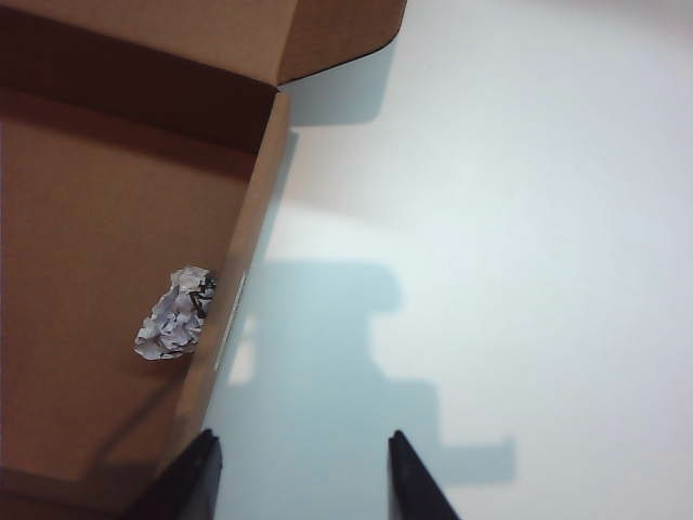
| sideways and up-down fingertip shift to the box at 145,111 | Left 100 mm / up 14 mm. |
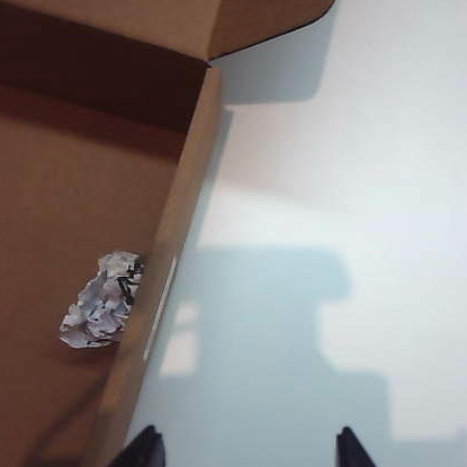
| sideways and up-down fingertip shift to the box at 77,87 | Left 102 mm / up 19 mm. |
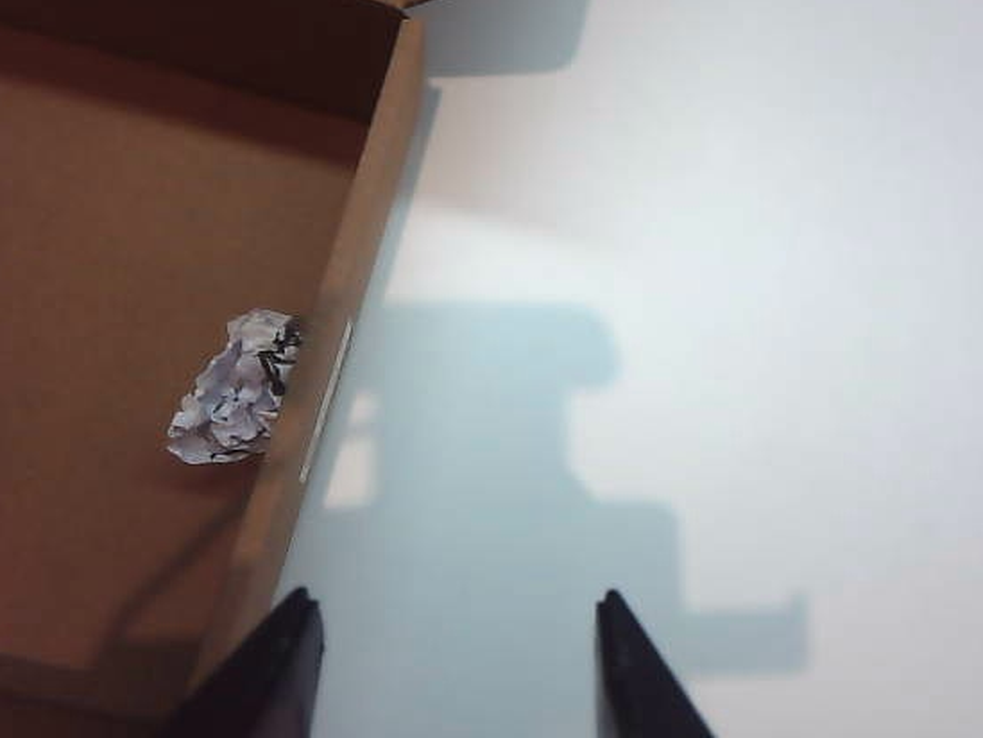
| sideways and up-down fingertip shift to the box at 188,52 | Left 101 mm / up 17 mm. |
